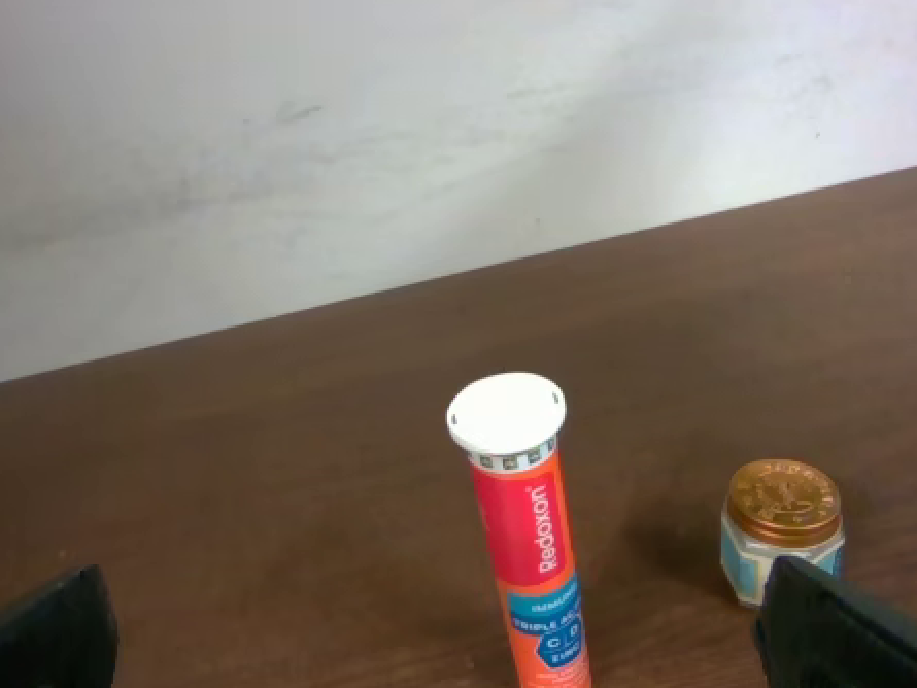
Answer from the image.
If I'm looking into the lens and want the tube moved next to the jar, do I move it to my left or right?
Left.
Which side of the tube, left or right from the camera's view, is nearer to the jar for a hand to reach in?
Right.
